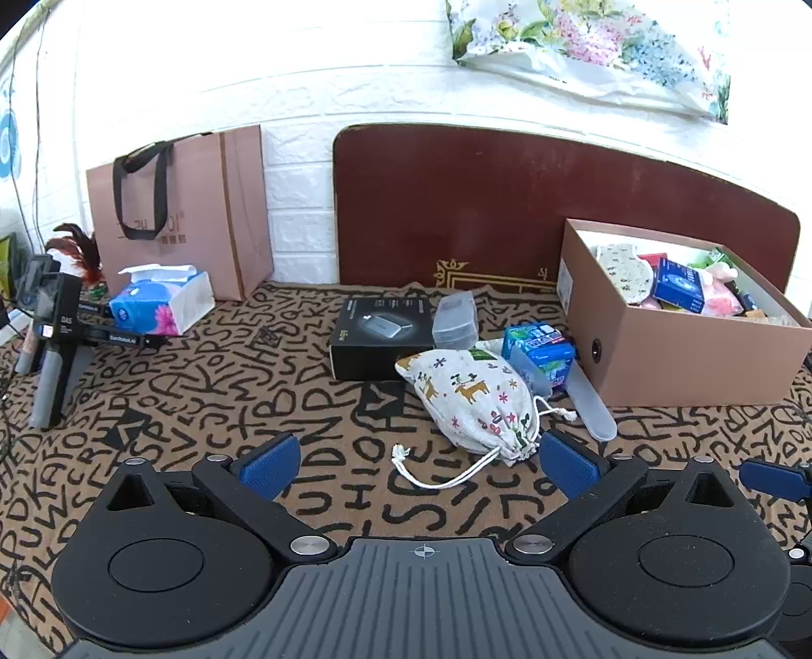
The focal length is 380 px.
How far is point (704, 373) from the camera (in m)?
0.313
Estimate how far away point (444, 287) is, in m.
0.592
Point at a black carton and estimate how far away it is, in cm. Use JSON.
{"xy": [378, 337], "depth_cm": 36.7}
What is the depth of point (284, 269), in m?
0.617
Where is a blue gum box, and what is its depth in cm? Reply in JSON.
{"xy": [541, 350], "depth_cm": 34.0}
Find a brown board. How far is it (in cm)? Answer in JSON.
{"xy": [508, 203], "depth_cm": 51.2}
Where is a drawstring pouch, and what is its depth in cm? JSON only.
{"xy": [475, 401], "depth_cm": 27.6}
